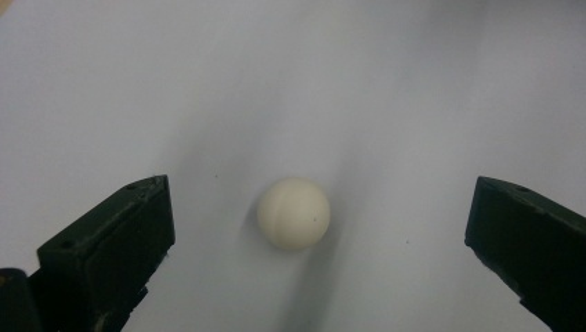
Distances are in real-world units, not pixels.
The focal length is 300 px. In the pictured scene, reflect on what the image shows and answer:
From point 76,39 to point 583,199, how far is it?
37.6 cm

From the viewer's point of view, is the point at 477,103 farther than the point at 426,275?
Yes

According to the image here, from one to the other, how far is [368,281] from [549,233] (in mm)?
120

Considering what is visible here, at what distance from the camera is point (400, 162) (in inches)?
7.52

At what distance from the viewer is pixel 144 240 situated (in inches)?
2.79

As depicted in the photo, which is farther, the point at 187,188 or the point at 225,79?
the point at 225,79

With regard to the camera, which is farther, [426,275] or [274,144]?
[274,144]

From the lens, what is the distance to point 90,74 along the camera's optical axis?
23.0 centimetres

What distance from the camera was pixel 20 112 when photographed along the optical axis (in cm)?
22.4

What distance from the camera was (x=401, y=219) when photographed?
180 millimetres

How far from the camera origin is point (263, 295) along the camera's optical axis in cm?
17.2

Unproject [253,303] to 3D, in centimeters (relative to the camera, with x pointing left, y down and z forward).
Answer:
(2.2, 7.9, 17.1)

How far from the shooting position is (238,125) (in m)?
0.21

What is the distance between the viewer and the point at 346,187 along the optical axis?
0.19m

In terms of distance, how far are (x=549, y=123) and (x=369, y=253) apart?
14.5cm

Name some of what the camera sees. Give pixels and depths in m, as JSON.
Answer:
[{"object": "ball", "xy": [293, 212], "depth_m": 0.147}]

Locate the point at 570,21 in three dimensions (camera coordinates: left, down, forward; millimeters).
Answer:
(-200, -103, 214)

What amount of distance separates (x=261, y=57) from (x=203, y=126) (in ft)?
0.22
